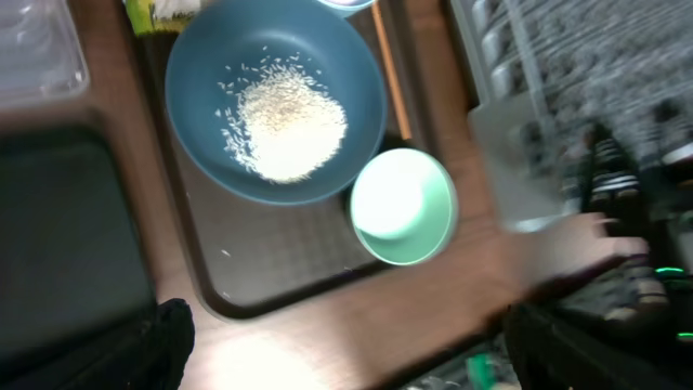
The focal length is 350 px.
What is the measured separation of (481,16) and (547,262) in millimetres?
340

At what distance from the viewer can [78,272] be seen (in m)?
0.299

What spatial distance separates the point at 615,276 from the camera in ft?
1.694

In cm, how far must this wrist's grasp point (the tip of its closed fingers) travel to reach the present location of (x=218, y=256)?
27.7

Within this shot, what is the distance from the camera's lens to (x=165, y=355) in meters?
0.083

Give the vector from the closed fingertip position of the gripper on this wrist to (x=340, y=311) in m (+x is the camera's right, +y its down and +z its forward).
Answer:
(-0.008, 0.092, 0.288)

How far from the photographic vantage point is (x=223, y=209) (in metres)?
0.345

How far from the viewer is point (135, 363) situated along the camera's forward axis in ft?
0.238

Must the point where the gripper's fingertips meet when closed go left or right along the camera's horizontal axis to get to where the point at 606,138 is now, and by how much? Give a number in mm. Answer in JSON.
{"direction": "right", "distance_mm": 224}

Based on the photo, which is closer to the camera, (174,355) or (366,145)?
(174,355)

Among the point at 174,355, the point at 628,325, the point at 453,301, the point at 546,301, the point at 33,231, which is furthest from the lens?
the point at 546,301

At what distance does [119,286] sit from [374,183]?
266mm

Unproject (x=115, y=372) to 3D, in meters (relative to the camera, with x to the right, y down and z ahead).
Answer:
(-0.045, 0.034, 0.066)

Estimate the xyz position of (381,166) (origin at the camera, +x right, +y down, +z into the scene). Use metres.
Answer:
(0.036, -0.033, 0.394)

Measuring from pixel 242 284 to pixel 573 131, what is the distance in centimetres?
37.7

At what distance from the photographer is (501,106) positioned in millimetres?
405

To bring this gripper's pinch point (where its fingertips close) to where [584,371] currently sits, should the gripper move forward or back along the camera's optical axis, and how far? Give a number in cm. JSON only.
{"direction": "back", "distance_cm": 3.0}

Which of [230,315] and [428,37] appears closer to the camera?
[230,315]

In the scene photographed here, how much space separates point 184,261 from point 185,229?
0.030 metres

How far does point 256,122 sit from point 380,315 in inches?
9.90

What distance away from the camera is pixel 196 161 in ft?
1.031

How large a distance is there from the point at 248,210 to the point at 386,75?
0.729ft

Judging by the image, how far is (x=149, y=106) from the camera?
0.327 metres

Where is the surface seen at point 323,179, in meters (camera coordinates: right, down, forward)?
(-0.027, -0.017, 0.366)

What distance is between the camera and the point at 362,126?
378mm

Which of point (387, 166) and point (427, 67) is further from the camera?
point (427, 67)

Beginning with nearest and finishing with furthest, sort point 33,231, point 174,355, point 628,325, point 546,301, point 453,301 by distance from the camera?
point 174,355, point 33,231, point 628,325, point 453,301, point 546,301
